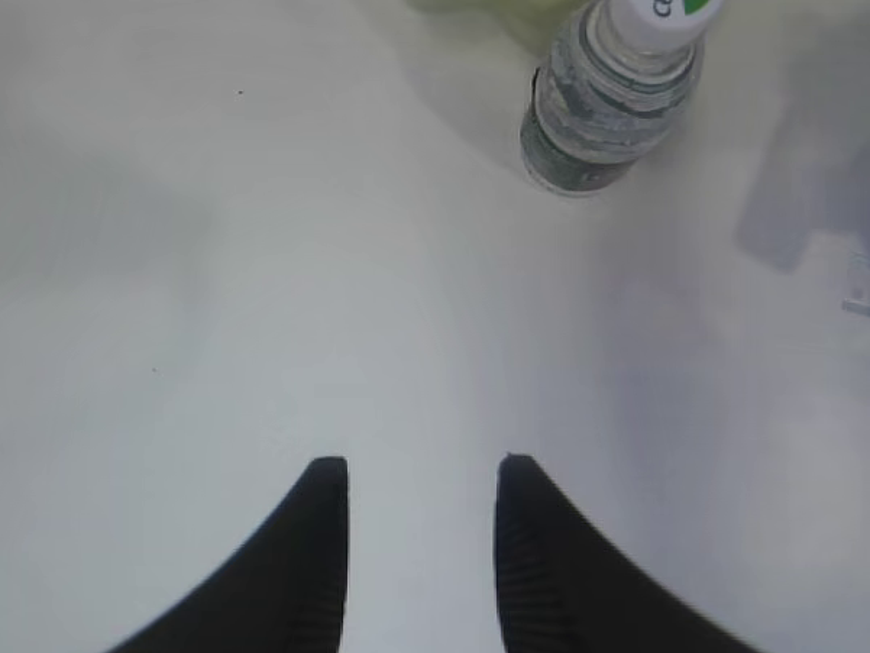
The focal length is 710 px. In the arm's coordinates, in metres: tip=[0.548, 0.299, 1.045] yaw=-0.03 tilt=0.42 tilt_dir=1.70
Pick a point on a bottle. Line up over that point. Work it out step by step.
Bottle: at (608, 91)
Going straight down, the gripper lands at: (448, 408)
Offset right in the image ≈ 0.057 m
Offset up in the image ≈ 0.124 m
Image right, in the arm's axes = (cos(yaw), sin(yaw)) = (cos(-0.03), sin(-0.03)) = (1.000, -0.030)
Image up, in the arm's axes = (-sin(yaw), cos(yaw)) = (0.030, 1.000)
Move = offset right × image right + offset up × image up = 0.057 × (1.000, -0.030) + 0.124 × (0.030, 1.000) = (0.061, 0.122) m
Goal = tip + move = (0.548, 0.299) + (0.061, 0.122) = (0.609, 0.421) m
Length of the move = √(0.061² + 0.122²) = 0.136 m
Lined up before moving (within 0.02 m)? 0.136 ≥ 0.02, so no
